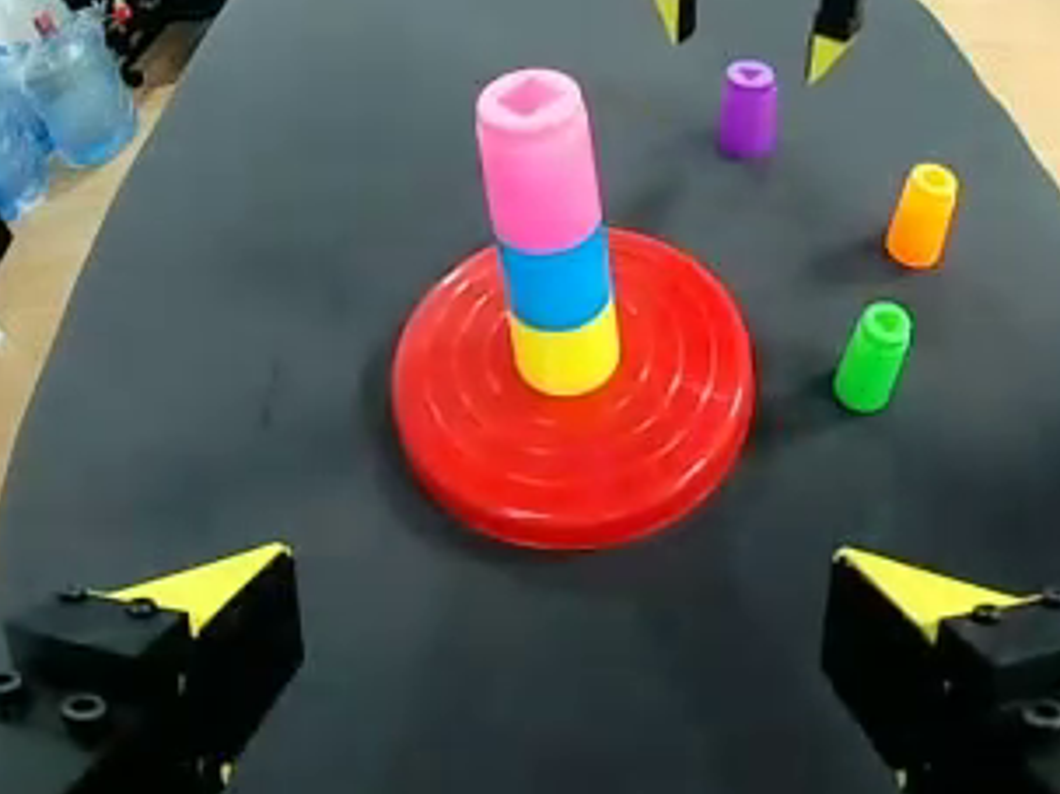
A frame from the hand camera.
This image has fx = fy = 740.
Which of the orange cylinder at 932,190 or the pink cylinder at 536,145 could the wrist camera touch with a longer straight move?
the orange cylinder
To bring the camera into contact with one of the pink cylinder at 536,145 or the orange cylinder at 932,190, which needs less travel?
the pink cylinder
Would pulling the orange cylinder at 932,190 toward the pink cylinder at 536,145 mean dragging it to the left in the image?
yes
Which vertical edge of the frame is not the closest one to the orange cylinder at 932,190, right or left?
left
Suppose a tracker confused the two and placed the pink cylinder at 536,145 at the green cylinder at 879,344's location. In the image, is its error toward the left or right?
right
